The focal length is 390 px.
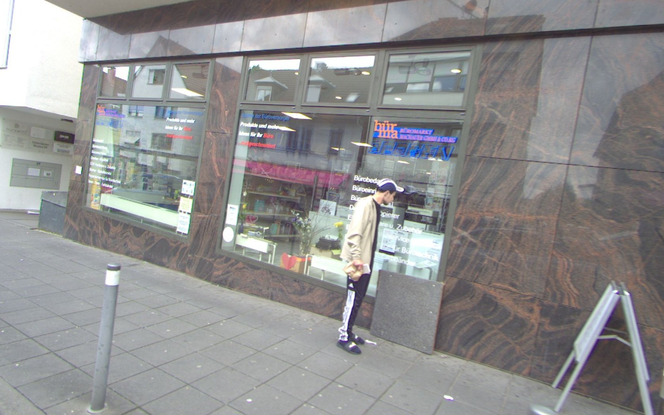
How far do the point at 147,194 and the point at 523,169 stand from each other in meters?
7.58

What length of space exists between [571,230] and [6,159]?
552 inches

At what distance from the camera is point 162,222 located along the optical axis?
21.4ft

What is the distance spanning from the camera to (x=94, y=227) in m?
7.35

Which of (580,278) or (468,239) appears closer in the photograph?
(580,278)

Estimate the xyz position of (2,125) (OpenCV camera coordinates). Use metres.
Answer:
(-9.50, -2.28, 10.94)

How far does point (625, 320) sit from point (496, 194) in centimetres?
142

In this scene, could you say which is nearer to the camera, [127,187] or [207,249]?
[207,249]

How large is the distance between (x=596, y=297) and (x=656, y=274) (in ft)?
1.52

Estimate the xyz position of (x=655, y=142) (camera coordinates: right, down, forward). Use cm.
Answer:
(264, -51, 322)

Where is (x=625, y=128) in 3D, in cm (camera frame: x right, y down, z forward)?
(247, -64, 332)

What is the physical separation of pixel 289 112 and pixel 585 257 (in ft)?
11.9

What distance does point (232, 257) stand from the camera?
5.50m

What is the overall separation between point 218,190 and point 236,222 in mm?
555

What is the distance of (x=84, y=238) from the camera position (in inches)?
298

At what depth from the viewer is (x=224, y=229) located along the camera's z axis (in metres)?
5.65

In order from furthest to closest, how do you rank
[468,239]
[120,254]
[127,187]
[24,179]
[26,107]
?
[24,179]
[26,107]
[127,187]
[120,254]
[468,239]

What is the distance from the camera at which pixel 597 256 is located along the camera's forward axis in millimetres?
3367

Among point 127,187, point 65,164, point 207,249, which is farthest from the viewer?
point 65,164

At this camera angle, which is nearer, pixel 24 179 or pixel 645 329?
pixel 645 329

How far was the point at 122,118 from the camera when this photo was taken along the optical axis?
7.14 metres

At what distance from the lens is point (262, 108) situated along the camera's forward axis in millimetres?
5317

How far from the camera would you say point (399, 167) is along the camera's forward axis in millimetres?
7116
